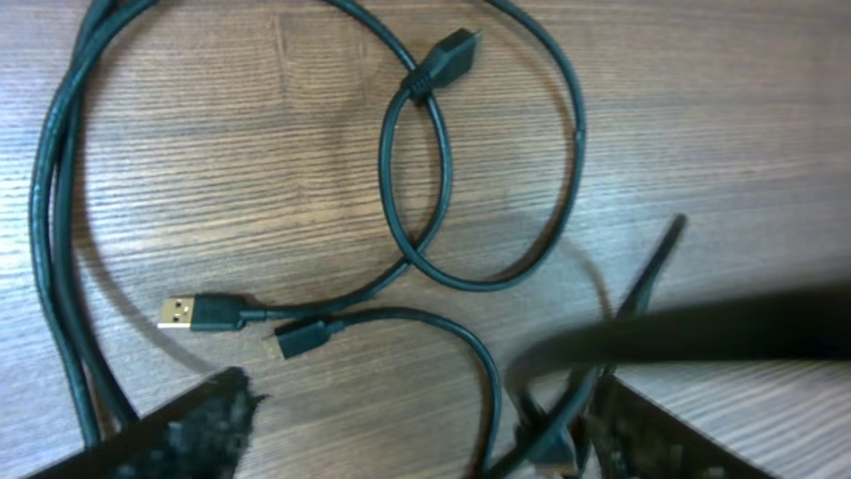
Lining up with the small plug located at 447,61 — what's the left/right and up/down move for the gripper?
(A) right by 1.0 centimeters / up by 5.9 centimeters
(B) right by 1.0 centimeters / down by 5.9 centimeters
A
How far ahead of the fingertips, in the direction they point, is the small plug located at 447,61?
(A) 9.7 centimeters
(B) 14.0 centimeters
B
